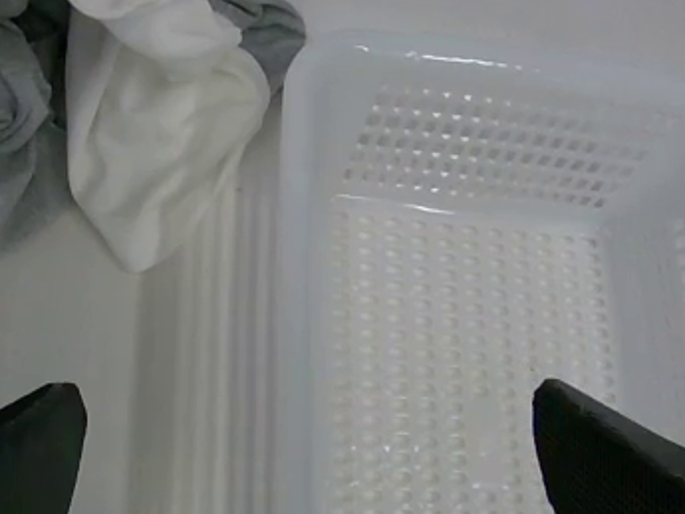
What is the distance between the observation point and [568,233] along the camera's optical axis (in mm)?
478

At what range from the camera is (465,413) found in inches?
16.50

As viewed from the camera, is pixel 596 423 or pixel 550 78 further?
pixel 550 78

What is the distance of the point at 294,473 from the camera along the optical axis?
11.10 inches

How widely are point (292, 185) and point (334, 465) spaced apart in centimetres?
15.1

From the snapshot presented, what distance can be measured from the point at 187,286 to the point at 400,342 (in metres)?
0.118

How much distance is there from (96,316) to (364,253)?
149 millimetres

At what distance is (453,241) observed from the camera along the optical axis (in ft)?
1.490

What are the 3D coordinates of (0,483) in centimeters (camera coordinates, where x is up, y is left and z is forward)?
(-3.3, 4.9, 10.7)

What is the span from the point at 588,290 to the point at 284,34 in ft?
0.763

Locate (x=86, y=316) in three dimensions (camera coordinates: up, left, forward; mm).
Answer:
(-30, 129, 381)

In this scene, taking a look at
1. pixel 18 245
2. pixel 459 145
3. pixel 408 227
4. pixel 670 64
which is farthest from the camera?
pixel 670 64

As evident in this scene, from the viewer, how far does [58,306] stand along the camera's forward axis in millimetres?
379

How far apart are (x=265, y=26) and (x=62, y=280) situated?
0.594 feet

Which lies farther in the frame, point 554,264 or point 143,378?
point 554,264

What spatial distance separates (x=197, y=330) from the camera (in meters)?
0.395

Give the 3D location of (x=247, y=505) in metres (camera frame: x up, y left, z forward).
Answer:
(-0.122, 0.047, 0.372)

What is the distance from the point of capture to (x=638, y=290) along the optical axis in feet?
1.503

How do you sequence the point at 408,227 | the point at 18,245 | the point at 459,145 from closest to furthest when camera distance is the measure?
1. the point at 18,245
2. the point at 459,145
3. the point at 408,227

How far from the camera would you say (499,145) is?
0.419 meters

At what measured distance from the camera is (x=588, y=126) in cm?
41.3

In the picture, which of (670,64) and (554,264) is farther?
(670,64)

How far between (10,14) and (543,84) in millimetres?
252
